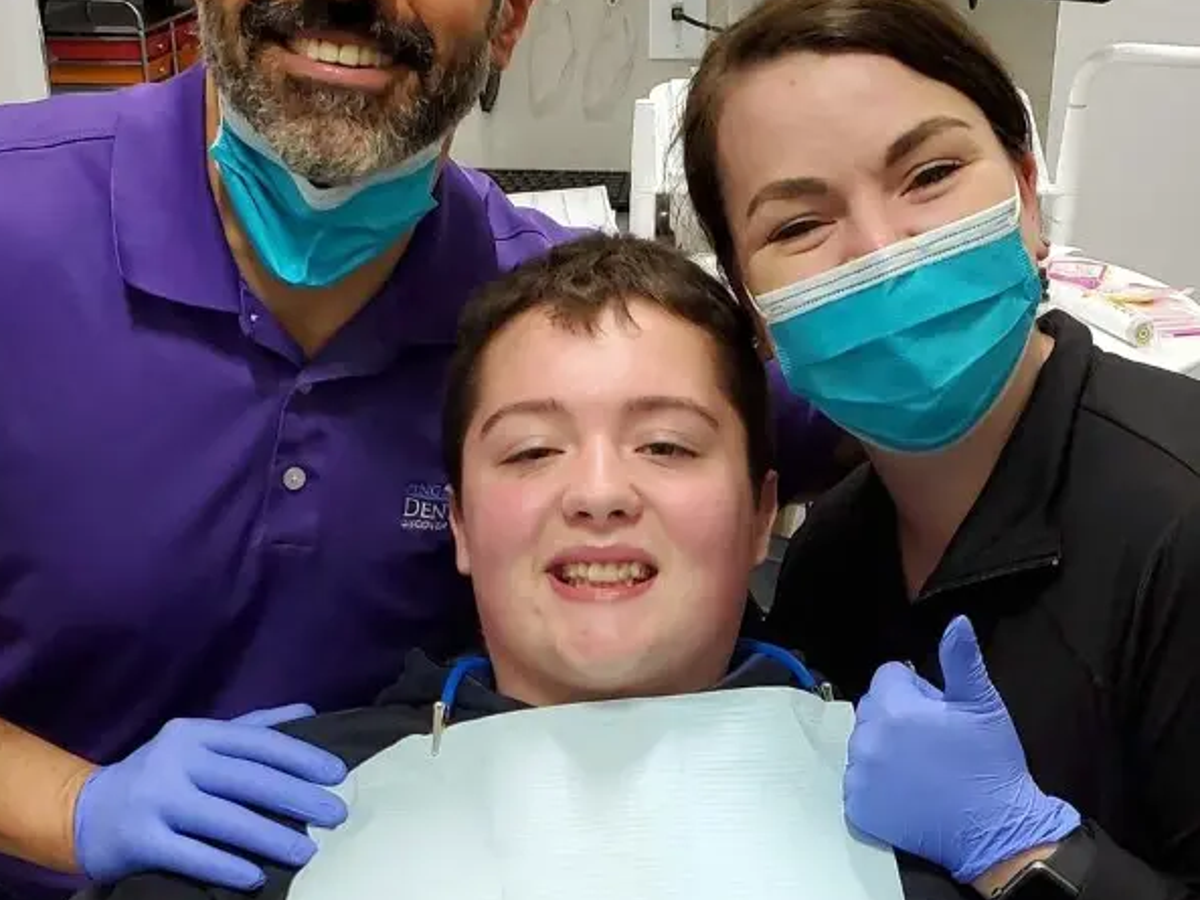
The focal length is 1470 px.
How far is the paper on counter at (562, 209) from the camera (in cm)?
273.9
